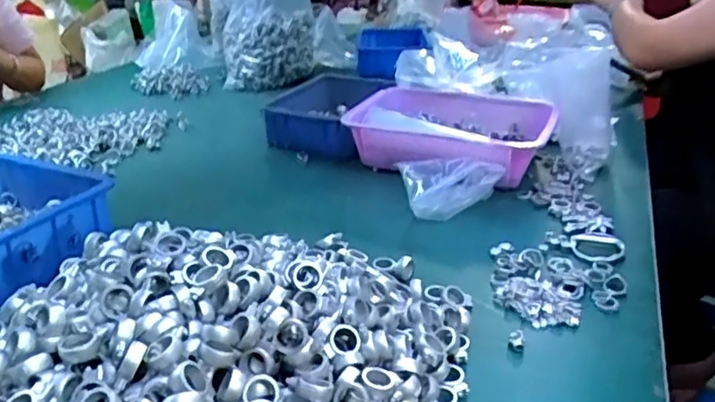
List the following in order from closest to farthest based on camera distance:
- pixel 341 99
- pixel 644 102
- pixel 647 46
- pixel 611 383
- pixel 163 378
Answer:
pixel 163 378
pixel 611 383
pixel 647 46
pixel 644 102
pixel 341 99

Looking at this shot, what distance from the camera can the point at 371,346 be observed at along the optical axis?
487 millimetres

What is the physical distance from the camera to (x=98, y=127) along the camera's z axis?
1062 millimetres

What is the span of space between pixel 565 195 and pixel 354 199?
0.28 meters

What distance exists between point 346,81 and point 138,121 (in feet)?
1.28

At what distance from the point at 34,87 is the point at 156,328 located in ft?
3.84

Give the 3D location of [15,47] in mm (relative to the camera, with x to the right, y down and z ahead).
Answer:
(-783, -352, 1376)

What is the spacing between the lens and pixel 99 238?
1.839 ft

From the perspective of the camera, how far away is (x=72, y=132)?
102.6 centimetres

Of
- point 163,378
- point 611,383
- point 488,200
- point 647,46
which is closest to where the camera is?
point 163,378

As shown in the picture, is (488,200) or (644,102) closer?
(488,200)

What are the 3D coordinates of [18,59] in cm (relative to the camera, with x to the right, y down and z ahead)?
(-74.5, -31.0, 132.1)

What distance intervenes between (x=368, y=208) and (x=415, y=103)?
246 millimetres

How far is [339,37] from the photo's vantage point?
60.56 inches

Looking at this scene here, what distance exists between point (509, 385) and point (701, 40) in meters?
0.67

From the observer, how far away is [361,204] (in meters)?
0.82

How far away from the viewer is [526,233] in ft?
2.30

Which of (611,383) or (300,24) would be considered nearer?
(611,383)

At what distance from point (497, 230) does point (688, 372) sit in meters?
0.67

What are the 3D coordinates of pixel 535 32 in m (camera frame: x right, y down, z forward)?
(0.364, -0.345, 1.230)

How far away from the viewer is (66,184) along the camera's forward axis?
0.75 meters

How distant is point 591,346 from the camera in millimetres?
541

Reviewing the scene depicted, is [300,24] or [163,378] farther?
[300,24]
